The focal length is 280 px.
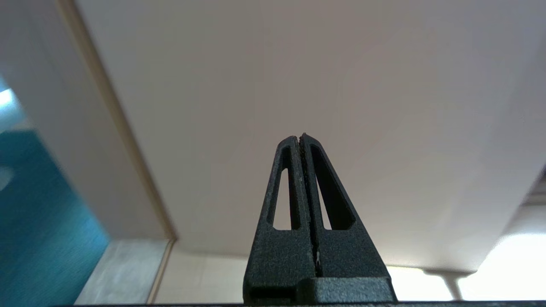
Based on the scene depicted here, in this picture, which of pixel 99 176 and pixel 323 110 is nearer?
pixel 323 110

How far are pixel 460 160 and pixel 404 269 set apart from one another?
0.43 meters

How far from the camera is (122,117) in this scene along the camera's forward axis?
26.58 inches

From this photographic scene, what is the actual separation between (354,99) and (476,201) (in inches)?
16.42

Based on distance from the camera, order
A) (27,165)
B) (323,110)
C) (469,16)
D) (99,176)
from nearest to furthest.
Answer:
(469,16) → (323,110) → (99,176) → (27,165)

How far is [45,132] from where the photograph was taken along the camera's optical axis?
29.42 inches

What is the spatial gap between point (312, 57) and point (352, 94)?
0.11 meters

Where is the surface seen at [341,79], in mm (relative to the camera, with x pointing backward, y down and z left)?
(-540, -152, -133)

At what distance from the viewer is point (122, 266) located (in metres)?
0.94

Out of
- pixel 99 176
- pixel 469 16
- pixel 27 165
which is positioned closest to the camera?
pixel 469 16

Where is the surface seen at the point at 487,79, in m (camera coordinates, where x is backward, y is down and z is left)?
(-0.503, -0.144, -0.391)

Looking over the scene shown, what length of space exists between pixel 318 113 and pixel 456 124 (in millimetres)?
279

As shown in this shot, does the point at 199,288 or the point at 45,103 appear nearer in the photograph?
the point at 45,103

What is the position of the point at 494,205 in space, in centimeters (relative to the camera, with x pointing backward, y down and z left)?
(-67.4, 11.5, -54.0)

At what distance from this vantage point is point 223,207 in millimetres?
809

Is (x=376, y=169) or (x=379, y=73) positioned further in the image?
(x=376, y=169)

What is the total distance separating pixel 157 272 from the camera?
91.6 centimetres

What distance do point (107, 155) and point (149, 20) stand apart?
0.42m

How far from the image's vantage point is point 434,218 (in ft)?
2.37

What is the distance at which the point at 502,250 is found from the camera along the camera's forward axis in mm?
921

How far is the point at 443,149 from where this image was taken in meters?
0.60

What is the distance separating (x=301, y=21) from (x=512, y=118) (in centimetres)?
45.1

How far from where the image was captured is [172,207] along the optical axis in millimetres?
846
